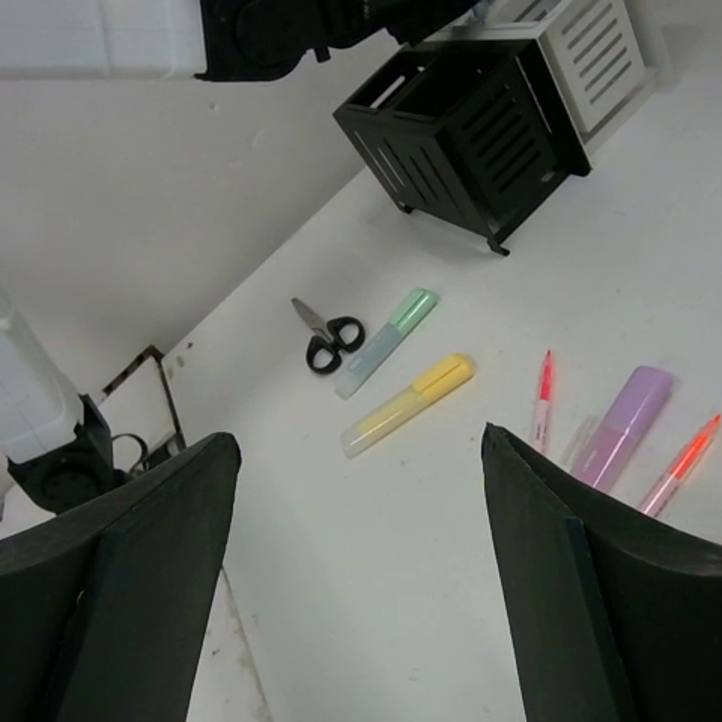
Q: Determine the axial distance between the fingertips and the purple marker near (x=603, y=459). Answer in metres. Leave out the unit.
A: 0.092
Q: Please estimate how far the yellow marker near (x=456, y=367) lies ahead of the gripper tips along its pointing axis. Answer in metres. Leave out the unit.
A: 0.203
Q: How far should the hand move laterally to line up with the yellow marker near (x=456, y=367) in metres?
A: 0.063 right
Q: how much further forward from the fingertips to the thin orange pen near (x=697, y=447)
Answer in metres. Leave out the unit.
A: 0.089
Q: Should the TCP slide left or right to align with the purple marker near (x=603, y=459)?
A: right
